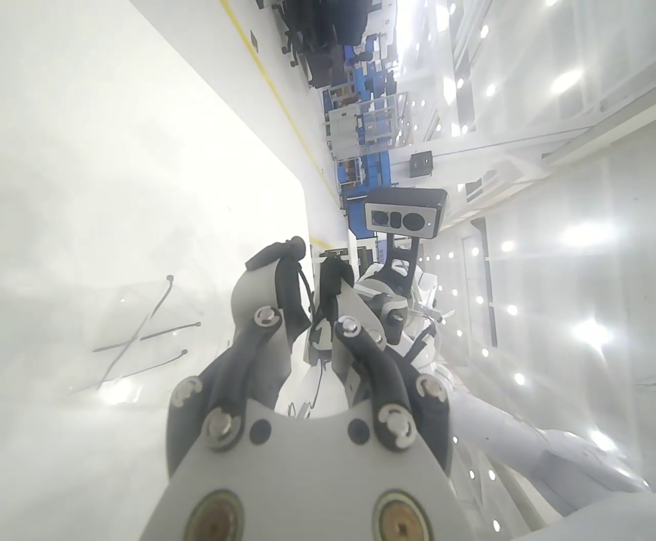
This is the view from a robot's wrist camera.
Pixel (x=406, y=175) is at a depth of 5.33 m.
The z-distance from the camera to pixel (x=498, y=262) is 5.32 m.
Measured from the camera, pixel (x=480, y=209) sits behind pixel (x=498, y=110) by 0.91 m.
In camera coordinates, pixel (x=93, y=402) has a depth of 0.17 m.
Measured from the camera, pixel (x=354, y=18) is 2.74 m away.
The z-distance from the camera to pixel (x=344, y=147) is 5.11 m.
